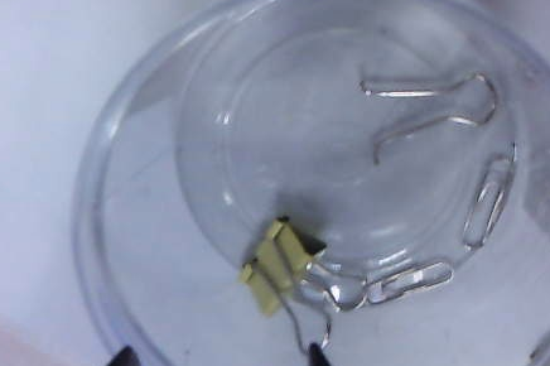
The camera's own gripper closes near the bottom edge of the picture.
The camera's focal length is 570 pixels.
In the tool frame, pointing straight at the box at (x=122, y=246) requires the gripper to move down.
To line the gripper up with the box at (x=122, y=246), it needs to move 4.3 centimetres to the left.
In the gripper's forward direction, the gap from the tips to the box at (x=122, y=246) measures 7.4 centimetres.
